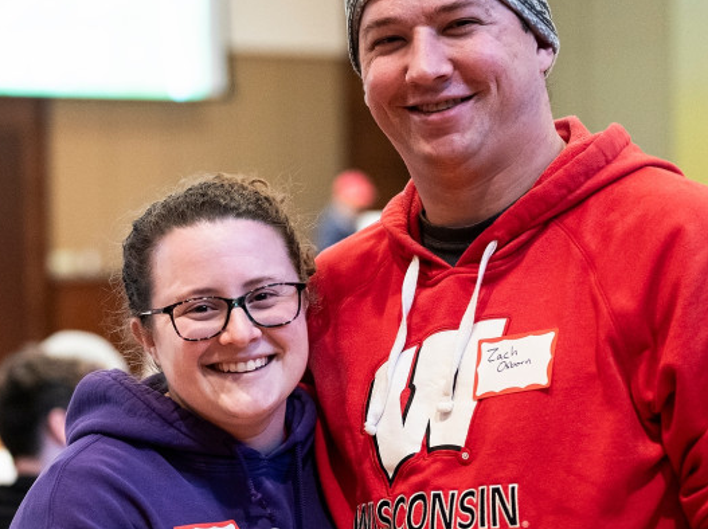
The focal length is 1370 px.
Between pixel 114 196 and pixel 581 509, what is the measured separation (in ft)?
34.4

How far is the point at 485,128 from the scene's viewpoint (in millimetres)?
1312

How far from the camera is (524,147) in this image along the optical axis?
4.42 feet

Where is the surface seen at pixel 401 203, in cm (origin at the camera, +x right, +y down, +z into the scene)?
(5, -7, 150)

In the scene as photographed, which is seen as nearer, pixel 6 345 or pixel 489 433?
pixel 489 433

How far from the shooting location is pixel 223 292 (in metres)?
1.38

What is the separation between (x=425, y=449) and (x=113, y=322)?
480 mm

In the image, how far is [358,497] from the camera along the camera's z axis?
1.40 metres

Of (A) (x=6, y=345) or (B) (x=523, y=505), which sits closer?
(B) (x=523, y=505)

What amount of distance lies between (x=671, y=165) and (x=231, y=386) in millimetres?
480

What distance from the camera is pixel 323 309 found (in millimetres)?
1510

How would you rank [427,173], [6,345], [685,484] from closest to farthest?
[685,484], [427,173], [6,345]

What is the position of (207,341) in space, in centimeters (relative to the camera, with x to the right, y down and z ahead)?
(-15, 8, 137)

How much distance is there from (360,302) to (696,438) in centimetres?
43

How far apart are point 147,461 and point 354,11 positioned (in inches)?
19.7

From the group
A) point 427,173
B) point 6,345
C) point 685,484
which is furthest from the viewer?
point 6,345

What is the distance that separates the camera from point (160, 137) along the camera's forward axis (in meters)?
11.6

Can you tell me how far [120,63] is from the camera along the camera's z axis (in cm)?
1105

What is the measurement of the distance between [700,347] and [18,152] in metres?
9.95

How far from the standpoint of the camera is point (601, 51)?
10854mm

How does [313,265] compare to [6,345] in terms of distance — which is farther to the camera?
[6,345]

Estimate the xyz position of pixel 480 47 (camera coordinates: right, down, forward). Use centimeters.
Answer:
(12, -20, 130)

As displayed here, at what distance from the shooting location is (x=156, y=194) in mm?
1496
